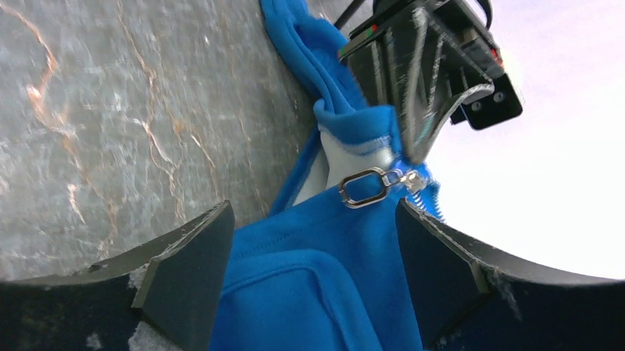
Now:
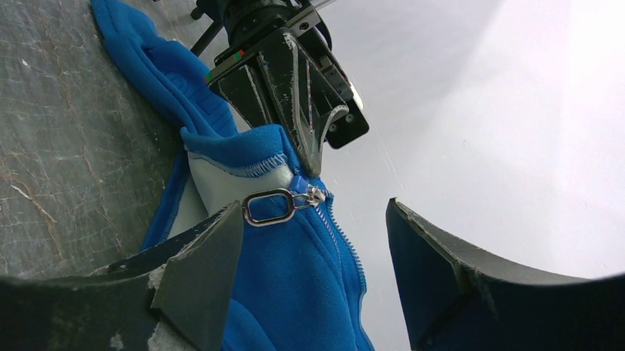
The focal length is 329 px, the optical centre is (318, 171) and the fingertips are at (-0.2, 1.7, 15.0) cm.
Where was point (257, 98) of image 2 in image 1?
[377, 77]
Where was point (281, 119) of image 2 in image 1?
[395, 101]
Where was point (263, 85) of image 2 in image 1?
[385, 64]
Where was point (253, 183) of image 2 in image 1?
[359, 161]
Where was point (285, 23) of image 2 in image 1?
out of view
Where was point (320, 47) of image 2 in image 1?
[463, 18]
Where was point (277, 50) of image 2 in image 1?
[405, 27]
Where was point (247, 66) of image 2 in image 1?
[375, 43]
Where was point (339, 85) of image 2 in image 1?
[484, 61]
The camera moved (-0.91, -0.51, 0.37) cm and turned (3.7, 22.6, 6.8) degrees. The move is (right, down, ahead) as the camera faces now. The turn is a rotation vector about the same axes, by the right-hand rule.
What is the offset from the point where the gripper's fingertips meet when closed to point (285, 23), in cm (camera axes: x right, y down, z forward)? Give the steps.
Same point in image 1: out of view, so can't triangulate
Estimated depth ~ 19.6 cm
Right of the camera = (x - centre x) * depth / focal length = (285 - 318) * 19.6 / 329 = -2.0 cm
Down from the camera = (y - centre y) * depth / focal length = (23 - 171) * 19.6 / 329 = -8.8 cm
Offset = (right, down, depth) - fingertips = (-2.0, -8.8, 19.6) - (-0.2, 1.7, 15.0) = (-1.8, -10.5, 4.6) cm
Is that point where the fingertips would close? no
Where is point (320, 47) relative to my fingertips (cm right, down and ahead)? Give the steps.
Same point in image 1: (463, 18)
Lens distortion: small, but the shift is too small to rely on once the turn is undone
Estimated depth ~ 22.3 cm
Right of the camera = (x - centre x) * depth / focal length = (320 - 318) * 22.3 / 329 = 0.1 cm
Down from the camera = (y - centre y) * depth / focal length = (47 - 171) * 22.3 / 329 = -8.4 cm
Offset = (right, down, depth) - fingertips = (0.1, -8.4, 22.3) - (-0.2, 1.7, 15.0) = (0.3, -10.1, 7.3) cm
Is that point where the fingertips would close? no
